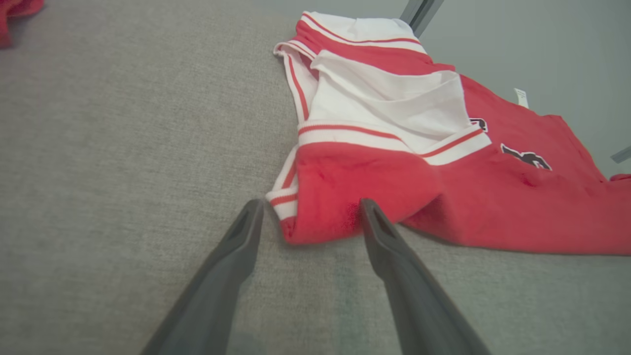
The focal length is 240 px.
From the camera's point of view, how much farther is the spot at 577,285 than the spot at 473,236? Answer: 27 mm behind.
Estimate how far from the lens the spot at 111,272 is. Answer: Its depth is about 86 mm.
How far does the camera sit from the spot at 198,230? Answer: It's 104 mm away.
